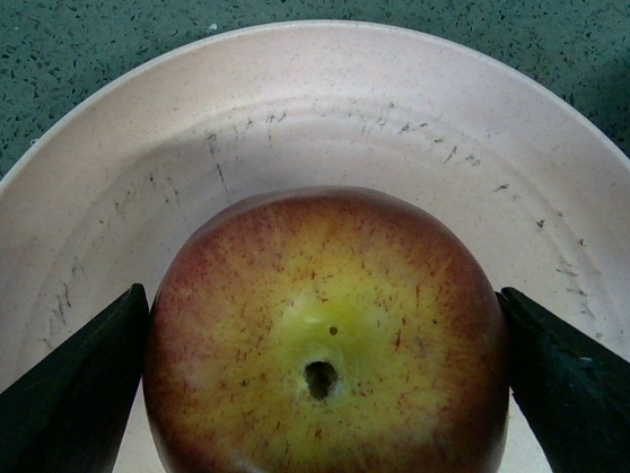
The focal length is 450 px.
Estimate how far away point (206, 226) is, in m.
0.091
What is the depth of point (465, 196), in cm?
15.7
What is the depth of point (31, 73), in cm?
15.5
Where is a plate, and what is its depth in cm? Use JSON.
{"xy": [244, 112], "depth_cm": 15.0}
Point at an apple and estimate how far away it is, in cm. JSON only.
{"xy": [329, 336], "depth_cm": 7.2}
